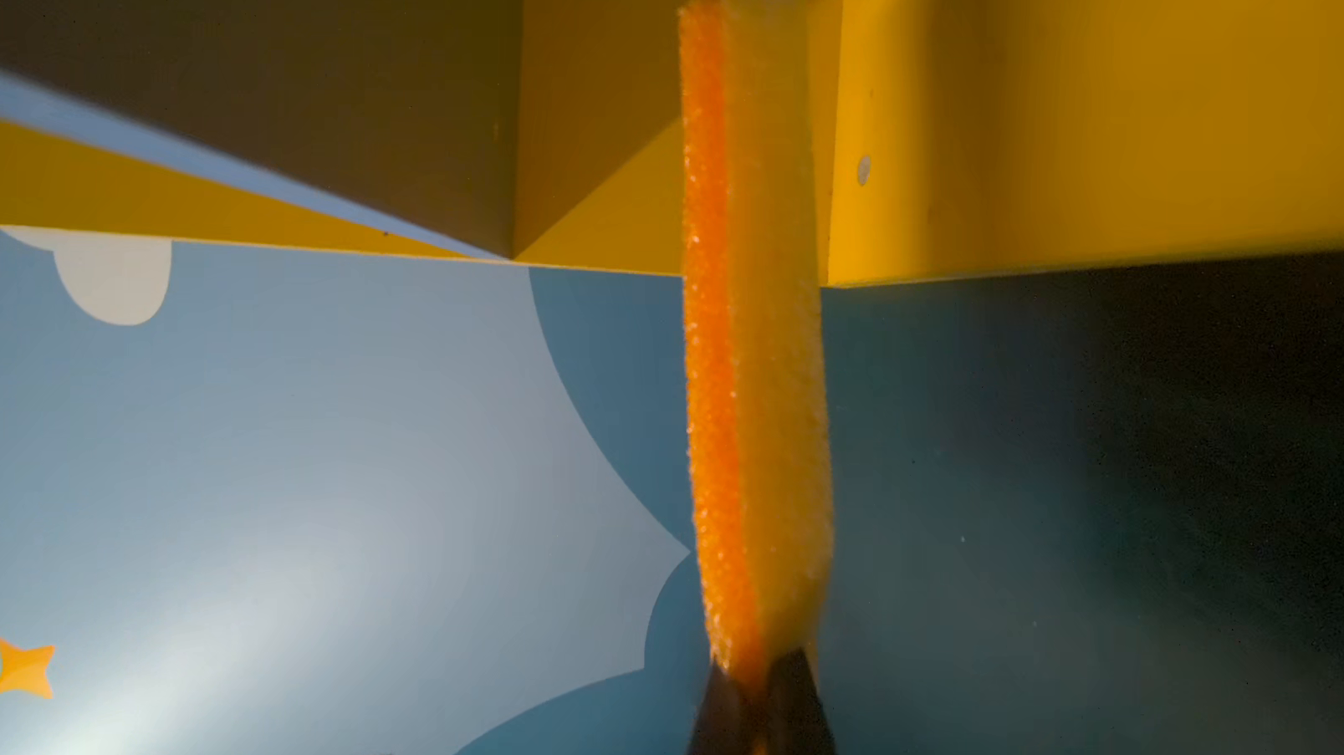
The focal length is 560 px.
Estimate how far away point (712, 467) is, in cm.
8.6
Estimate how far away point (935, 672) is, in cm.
16.1
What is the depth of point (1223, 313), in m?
0.087
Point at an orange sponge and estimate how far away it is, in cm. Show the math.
Position in the image: (753, 327)
Opposite edges: (686, 346), (820, 339)
Span in pixels = sqrt((820 - 686)**2 + (346 - 339)**2) = 134 px
Physical span ~ 2.1 cm
Distance = focal length * physical span / span in pixels = 560 * 2.1 / 134 = 8.8 cm
